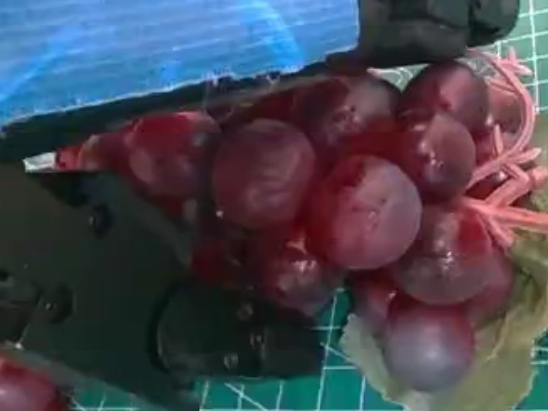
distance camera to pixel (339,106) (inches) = 4
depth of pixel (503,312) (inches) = 5
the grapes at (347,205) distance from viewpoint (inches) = 4
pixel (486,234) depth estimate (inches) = 4
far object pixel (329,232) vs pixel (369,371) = pixel (369,371)
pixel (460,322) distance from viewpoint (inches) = 4
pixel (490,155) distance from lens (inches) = 5
